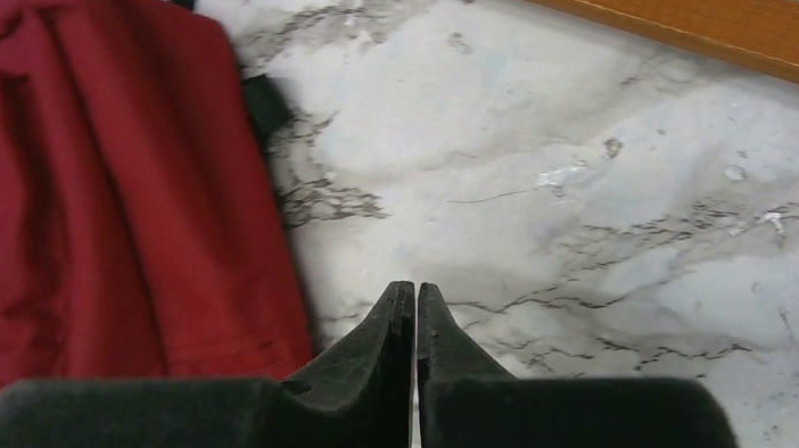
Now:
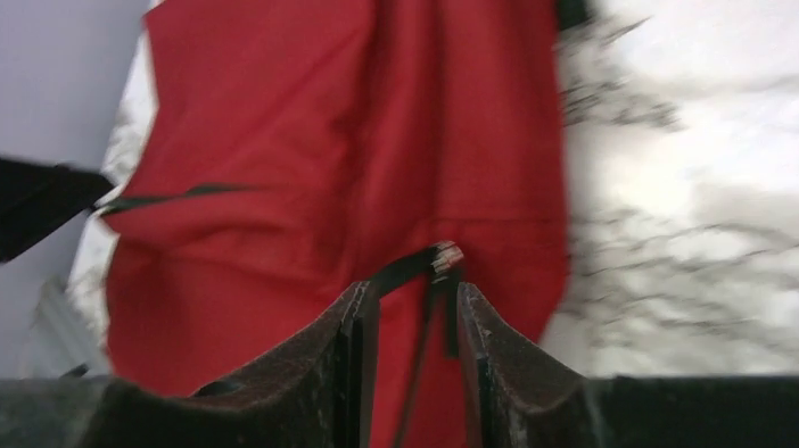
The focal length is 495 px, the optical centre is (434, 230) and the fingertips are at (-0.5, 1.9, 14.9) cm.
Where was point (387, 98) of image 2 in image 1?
[71, 262]
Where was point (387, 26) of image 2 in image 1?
[53, 189]
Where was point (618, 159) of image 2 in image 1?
[346, 252]
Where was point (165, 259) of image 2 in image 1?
out of view
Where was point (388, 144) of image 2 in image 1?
[82, 311]
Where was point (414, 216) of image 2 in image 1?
[141, 368]
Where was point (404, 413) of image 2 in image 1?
out of view
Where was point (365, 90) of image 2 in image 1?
[45, 260]
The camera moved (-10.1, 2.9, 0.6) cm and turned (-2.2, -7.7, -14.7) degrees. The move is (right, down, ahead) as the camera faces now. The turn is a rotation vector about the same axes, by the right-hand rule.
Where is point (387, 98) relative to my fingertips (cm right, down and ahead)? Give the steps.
In image 1: (71, 262)
Lens distortion: small
Corrected for the turn = (71, 262) rotated by (2.2, 7.7, 14.7) degrees = (169, 164)
Parallax in x = 169 − 387 = -218 px
Pixels from centre = 169 − 434 = -265 px
Depth = (focal length × move right − pixels from centre × move ahead) / parallax = (495 × (-10.1) − (-265) × 0.6) / (-218) = (-4999.5 − (-159)) / (-218) = -4840.5 / (-218) = 22.2 cm
Right of the camera = (x − centre x) × depth / focal length = (387 − 434) × 22.2 / 495 = -2.1 cm
Down from the camera = (y − centre y) × depth / focal length = (98 − 230) × 22.2 / 495 = -5.9 cm
Offset = (right, down, depth) − fingertips = (-2.1, -5.9, 22.2) − (-0.5, 1.9, 14.9) = (-1.6, -7.8, 7.3) cm
Between the fingers? no
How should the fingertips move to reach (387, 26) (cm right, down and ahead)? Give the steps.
In image 1: (53, 189)
Lens distortion: small
Corrected for the turn = (53, 189) rotated by (2.2, 7.7, 14.7) degrees = (169, 94)
Parallax in x = 169 − 387 = -218 px
Pixels from centre = 169 − 434 = -265 px
Depth = (focal length × move right − pixels from centre × move ahead) / parallax = (495 × (-10.1) − (-265) × 0.6) / (-218) = (-4999.5 − (-159)) / (-218) = -4840.5 / (-218) = 22.2 cm
Right of the camera = (x − centre x) × depth / focal length = (387 − 434) × 22.2 / 495 = -2.1 cm
Down from the camera = (y − centre y) × depth / focal length = (26 − 230) × 22.2 / 495 = -9.1 cm
Offset = (right, down, depth) − fingertips = (-2.1, -9.1, 22.2) − (-0.5, 1.9, 14.9) = (-1.6, -11.0, 7.3) cm
Between the fingers? no
